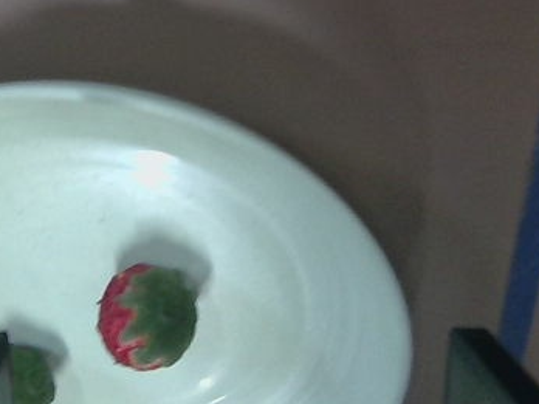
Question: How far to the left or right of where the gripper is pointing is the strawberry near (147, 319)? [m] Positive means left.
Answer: 0.020

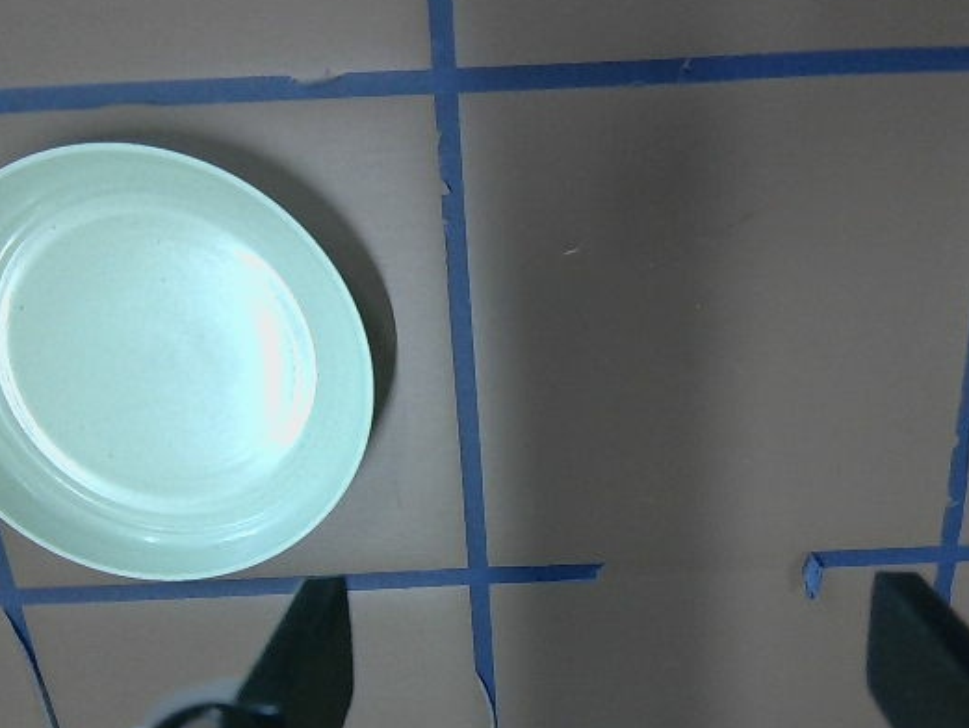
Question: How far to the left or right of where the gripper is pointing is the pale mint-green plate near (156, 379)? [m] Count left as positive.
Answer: 0.194

